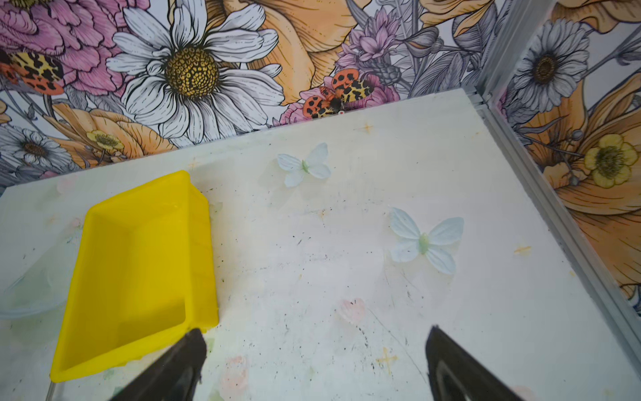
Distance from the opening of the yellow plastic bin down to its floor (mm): 71 millimetres
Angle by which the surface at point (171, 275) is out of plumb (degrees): 88°
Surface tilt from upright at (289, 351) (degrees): 90°
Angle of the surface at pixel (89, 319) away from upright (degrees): 3°
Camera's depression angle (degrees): 60°
